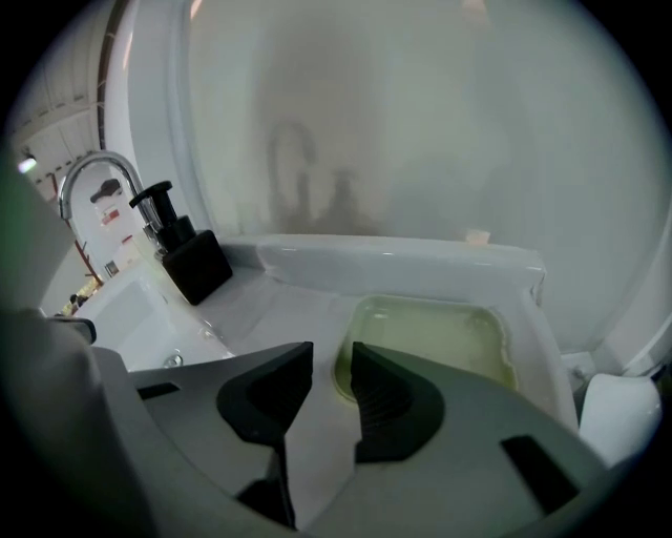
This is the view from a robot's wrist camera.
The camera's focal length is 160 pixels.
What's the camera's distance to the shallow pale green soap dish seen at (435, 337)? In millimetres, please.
120 millimetres.
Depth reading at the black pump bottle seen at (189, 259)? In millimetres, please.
139 millimetres.
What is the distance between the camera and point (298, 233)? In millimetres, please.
342 millimetres.
